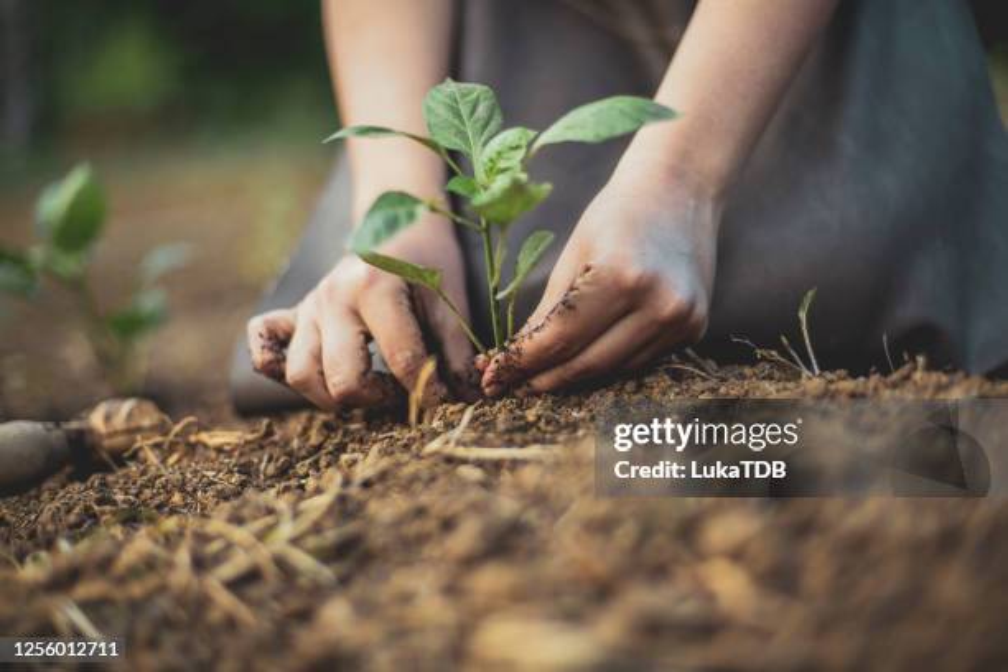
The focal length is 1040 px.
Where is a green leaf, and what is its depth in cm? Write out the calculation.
Pixel: (605, 121)
Opposite edges: (532, 145), (669, 107)
Size in pixels = √((669 - 532)² + (145 - 107)²) = 142 px
Actual size ≈ 6.4 cm
Depth = focal length × actual size / size in pixels = 1040 × 6.4 / 142 = 46.9 cm
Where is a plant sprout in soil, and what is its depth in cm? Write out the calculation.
Pixel: (485, 185)
Opposite edges: (379, 267), (633, 96)
Size in pixels = √((633 - 379)² + (267 - 96)²) = 306 px
Actual size ≈ 15.3 cm
Depth = focal length × actual size / size in pixels = 1040 × 15.3 / 306 = 52.0 cm
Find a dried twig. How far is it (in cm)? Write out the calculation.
Pixel: (493, 452)
Opposite edges: (424, 450), (555, 453)
Size in pixels = √((555 - 424)² + (453 - 450)²) = 131 px
Actual size ≈ 6.0 cm
Depth = focal length × actual size / size in pixels = 1040 × 6.0 / 131 = 47.6 cm
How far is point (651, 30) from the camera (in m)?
0.716
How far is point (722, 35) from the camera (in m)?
0.587
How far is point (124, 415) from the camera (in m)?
0.696
